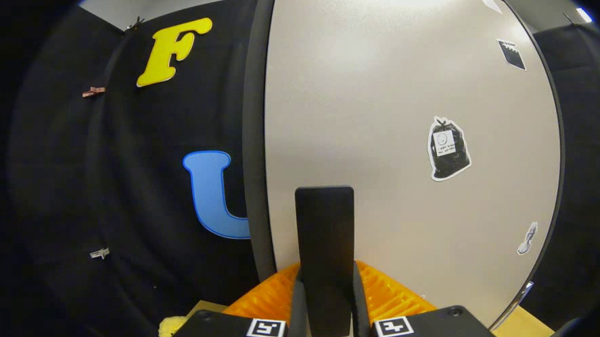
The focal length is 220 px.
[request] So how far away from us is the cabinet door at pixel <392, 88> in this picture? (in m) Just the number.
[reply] 0.141
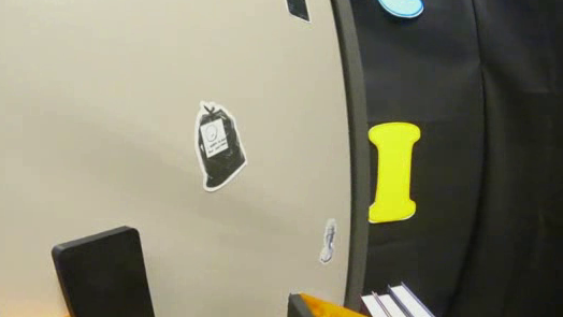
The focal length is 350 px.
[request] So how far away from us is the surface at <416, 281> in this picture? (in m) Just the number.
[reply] 0.960
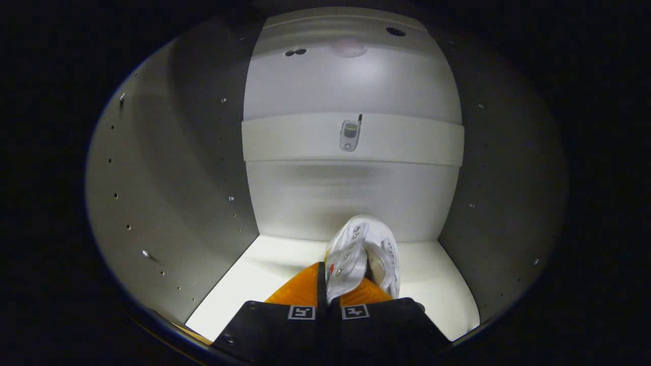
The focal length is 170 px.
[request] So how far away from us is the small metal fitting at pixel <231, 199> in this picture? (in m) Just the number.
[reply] 0.219
